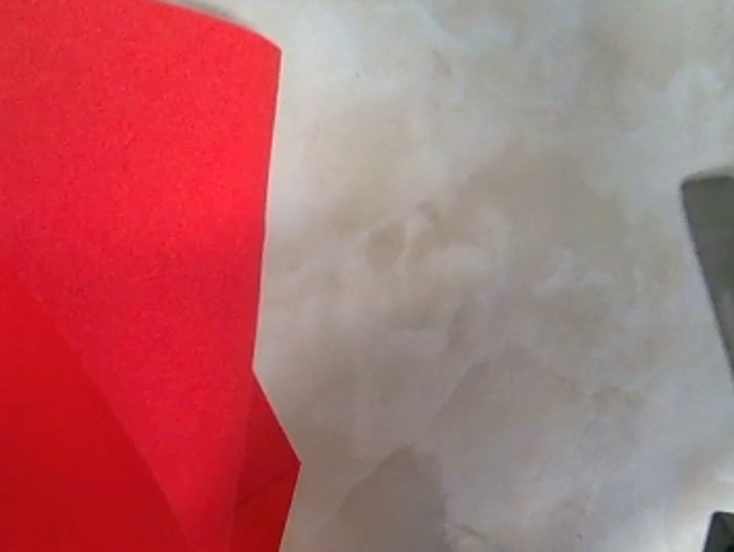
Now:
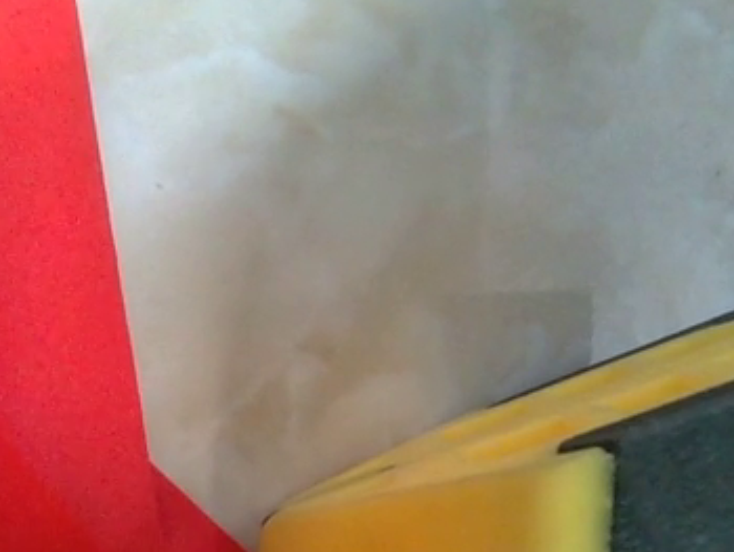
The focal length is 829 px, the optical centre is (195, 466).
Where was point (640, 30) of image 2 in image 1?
[670, 71]
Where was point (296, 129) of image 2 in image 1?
[440, 66]
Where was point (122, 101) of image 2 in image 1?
[346, 18]
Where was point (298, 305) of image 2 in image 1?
[421, 179]
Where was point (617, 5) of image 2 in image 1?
[657, 49]
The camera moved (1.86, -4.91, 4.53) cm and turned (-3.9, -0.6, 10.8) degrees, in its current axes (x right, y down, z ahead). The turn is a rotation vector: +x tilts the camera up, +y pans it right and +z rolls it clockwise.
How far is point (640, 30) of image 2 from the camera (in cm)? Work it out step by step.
Same point in image 1: (670, 71)
Lens distortion: too large to triangulate
Estimated depth ~ 12.3 cm
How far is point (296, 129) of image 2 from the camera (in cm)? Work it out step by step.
Same point in image 1: (440, 66)
Lens distortion: small
Without the rotation = (440, 66) rotated by (3.9, 0.6, -10.8) degrees = (371, -49)
Shift in y = -49 - 129 = -178 px
Pixels from centre = -49 - 466 = -515 px
Depth = (focal length * move down - pixels from centre * move ahead) / shift = (829 * (-4.91) - (-515) * 4.53) / (-178) = (-4070.39 - (-2332.95)) / (-178) = -1737.44 / (-178) = 9.8 cm
